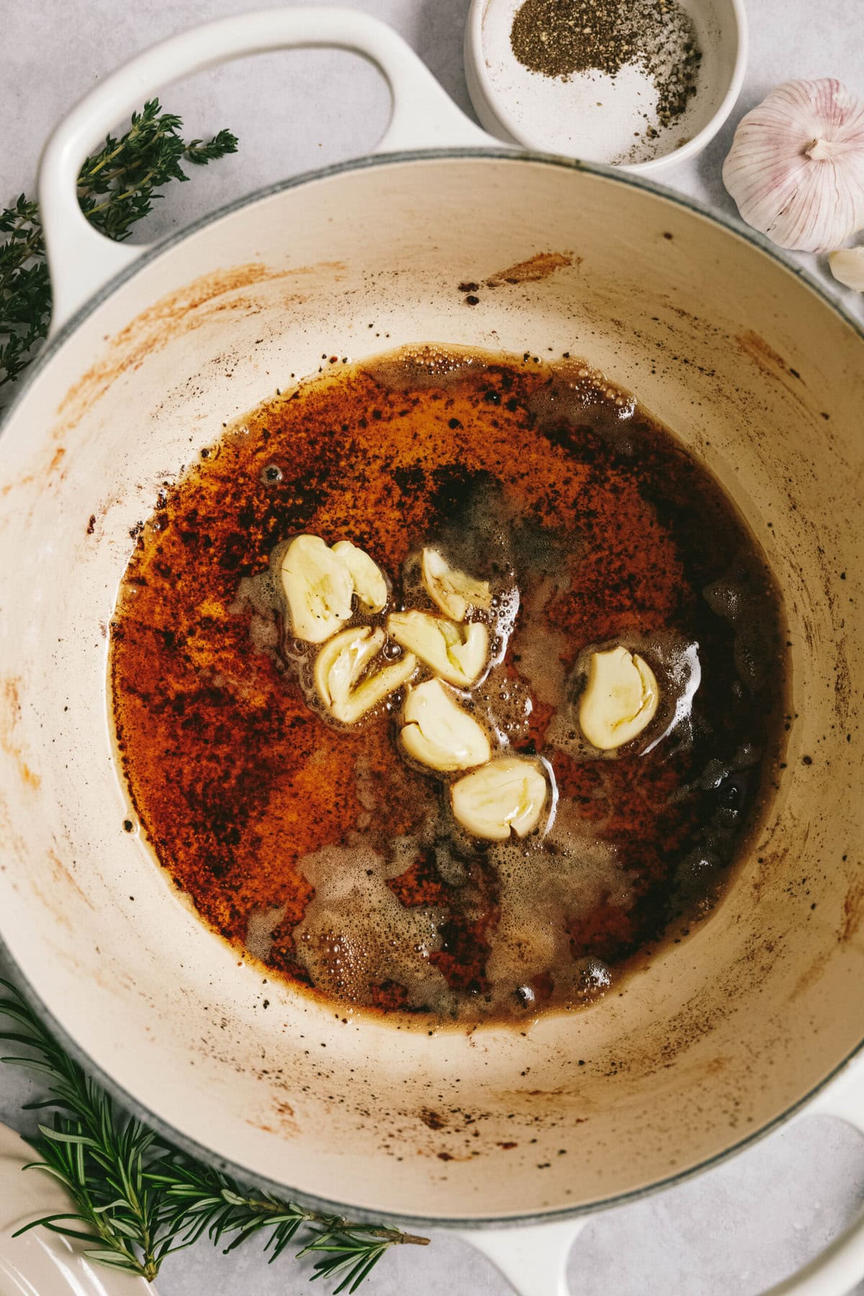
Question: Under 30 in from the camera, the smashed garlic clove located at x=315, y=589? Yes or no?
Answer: yes

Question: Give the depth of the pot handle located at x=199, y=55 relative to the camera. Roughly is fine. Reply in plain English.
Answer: The camera is 11 in from the pot handle located at x=199, y=55.

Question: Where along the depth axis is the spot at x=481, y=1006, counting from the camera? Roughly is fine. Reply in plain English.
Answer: Roughly 14 in.

